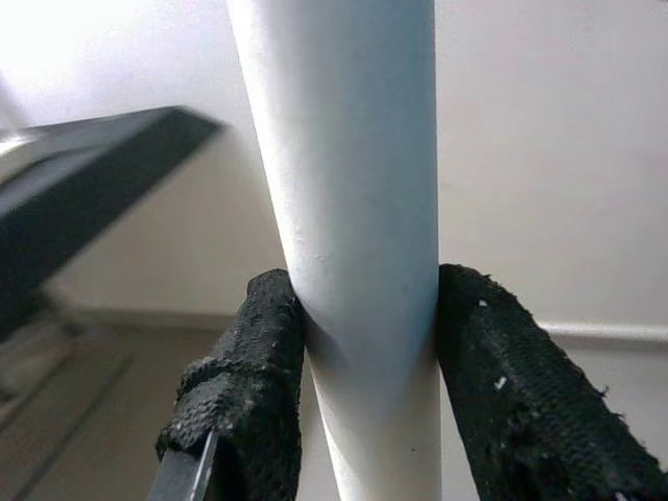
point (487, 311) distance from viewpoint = 2.9 inches
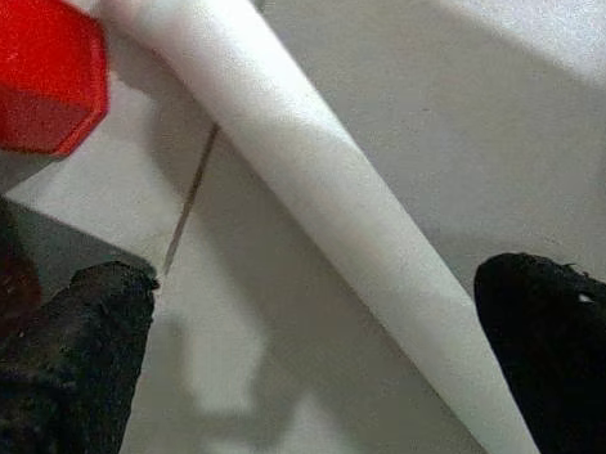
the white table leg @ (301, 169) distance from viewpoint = 8.4 inches
